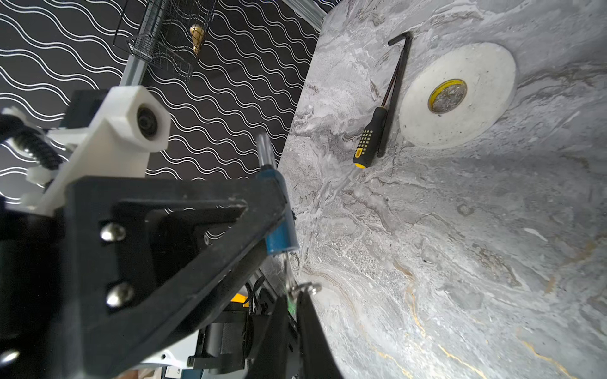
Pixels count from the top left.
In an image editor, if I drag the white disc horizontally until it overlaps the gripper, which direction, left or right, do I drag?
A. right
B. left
B. left
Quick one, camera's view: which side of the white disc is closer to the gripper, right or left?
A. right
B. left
B. left
